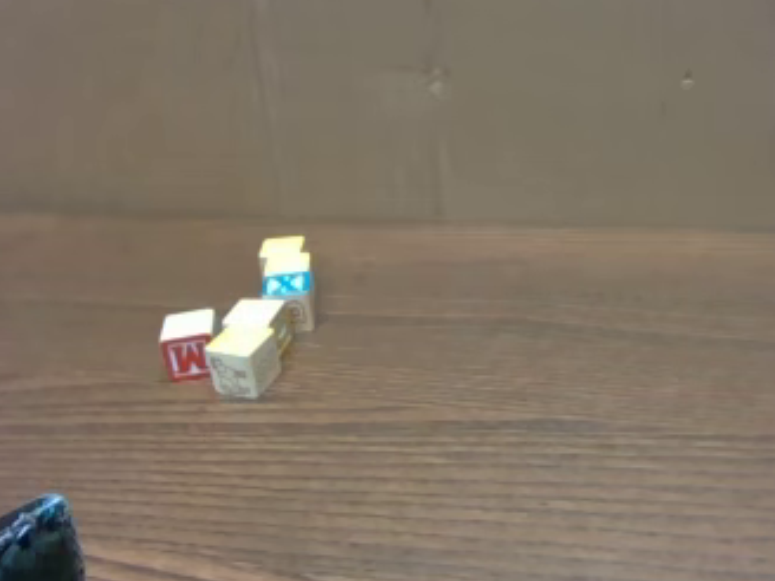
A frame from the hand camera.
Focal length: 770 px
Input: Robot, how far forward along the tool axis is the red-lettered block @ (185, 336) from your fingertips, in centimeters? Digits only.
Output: 32.1
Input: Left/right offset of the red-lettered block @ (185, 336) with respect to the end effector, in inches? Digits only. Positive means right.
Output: -6.1
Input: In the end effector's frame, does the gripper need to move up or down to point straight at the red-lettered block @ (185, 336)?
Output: down
